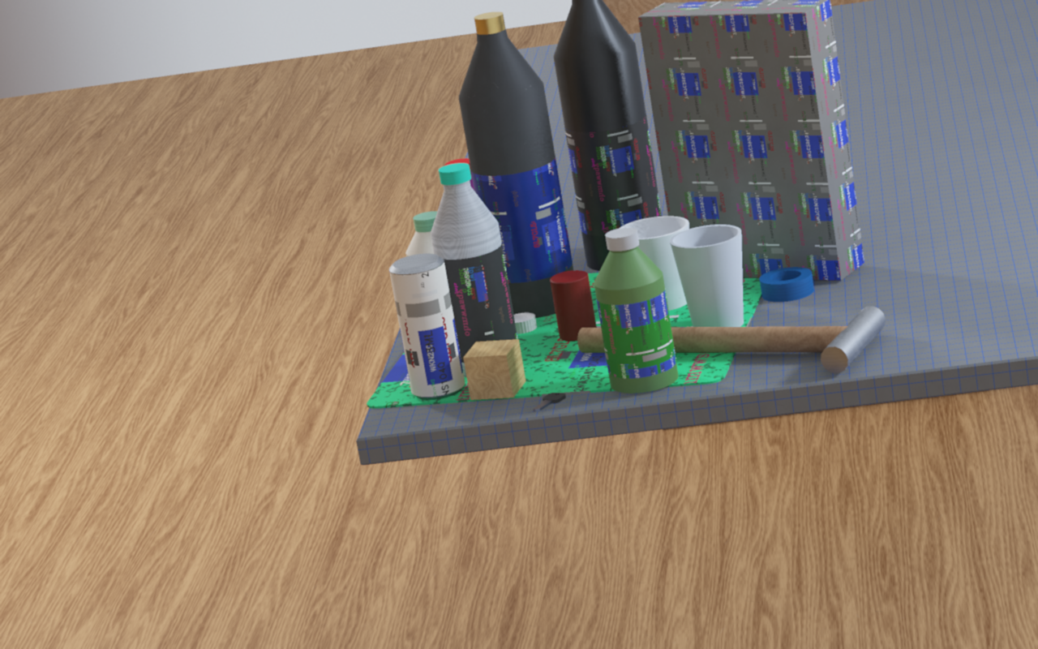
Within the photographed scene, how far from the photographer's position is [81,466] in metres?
4.905

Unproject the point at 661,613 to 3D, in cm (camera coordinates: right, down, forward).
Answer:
(18.8, 38.2, 397.1)

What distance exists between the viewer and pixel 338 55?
297.74 inches

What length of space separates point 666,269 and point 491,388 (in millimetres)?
260

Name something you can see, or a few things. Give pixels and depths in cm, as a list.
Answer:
- cylinder (572, 303): 298.6 cm
- key (550, 400): 284.2 cm

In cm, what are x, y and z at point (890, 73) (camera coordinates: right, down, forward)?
(47.3, -31.9, 382.6)

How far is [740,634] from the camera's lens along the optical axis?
12.690 ft

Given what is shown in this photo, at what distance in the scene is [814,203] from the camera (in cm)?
303.0

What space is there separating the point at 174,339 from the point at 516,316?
2501 mm

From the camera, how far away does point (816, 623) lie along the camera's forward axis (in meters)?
3.864

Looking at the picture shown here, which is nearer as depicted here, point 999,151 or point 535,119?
point 535,119

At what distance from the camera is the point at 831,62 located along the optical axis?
301.1 cm

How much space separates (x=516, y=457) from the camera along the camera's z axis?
4.616 meters

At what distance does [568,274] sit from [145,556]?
163.7 centimetres

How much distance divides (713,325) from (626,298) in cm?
18.0

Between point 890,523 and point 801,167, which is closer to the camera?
point 801,167

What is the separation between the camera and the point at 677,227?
3.066 metres

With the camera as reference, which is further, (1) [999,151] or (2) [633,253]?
(1) [999,151]
